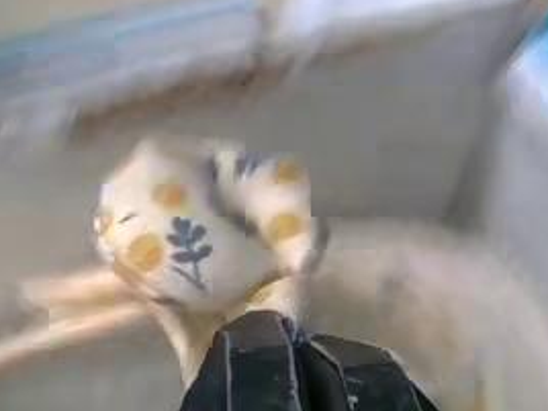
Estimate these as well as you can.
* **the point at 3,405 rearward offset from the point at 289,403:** 0.066 metres
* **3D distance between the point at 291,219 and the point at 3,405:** 0.062 metres
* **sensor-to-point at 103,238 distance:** 0.129 metres
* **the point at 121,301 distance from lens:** 0.134 metres
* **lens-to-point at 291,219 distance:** 0.126 metres
